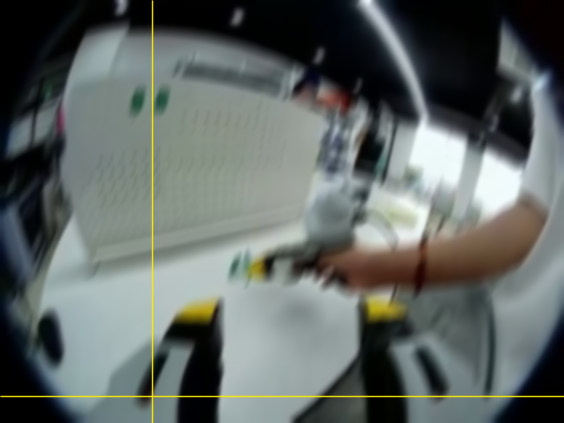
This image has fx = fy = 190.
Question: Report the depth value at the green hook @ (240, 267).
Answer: Approximately 36.1 cm

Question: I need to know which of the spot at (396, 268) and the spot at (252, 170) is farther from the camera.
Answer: The spot at (252, 170)

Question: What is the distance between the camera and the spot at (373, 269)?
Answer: Approximately 19.9 cm

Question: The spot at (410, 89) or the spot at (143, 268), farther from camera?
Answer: The spot at (410, 89)

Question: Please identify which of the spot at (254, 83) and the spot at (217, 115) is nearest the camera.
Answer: The spot at (217, 115)

